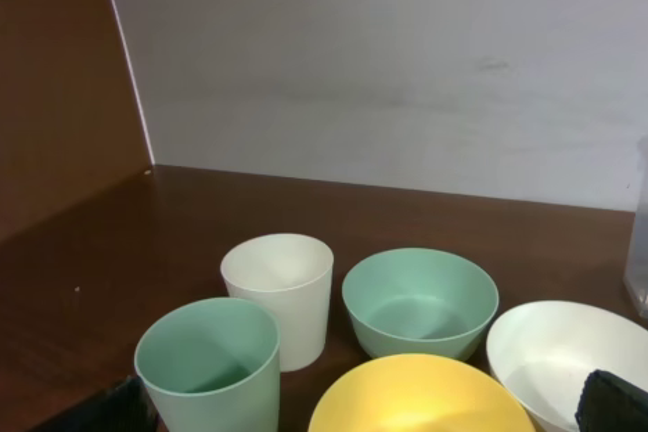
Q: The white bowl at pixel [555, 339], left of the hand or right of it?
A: right
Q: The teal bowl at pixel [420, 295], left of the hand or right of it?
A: right
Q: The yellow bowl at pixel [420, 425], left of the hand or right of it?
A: right
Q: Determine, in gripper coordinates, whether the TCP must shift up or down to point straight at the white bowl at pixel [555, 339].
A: down
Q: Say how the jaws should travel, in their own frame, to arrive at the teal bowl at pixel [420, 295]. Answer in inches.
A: right 1.7 / down 6.0 / forward 10.8
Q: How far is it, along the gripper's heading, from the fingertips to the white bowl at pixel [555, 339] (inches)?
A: 8.0
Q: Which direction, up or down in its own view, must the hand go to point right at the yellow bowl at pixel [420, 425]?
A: down
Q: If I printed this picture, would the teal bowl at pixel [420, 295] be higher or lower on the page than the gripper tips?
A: higher
